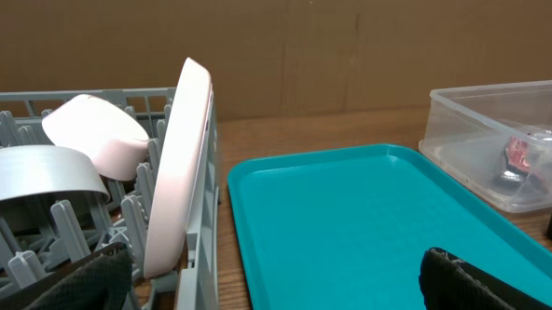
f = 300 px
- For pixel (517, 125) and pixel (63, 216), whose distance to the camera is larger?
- pixel (517, 125)
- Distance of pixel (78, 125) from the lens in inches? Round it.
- 12 in
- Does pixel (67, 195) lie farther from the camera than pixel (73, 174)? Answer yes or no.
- yes
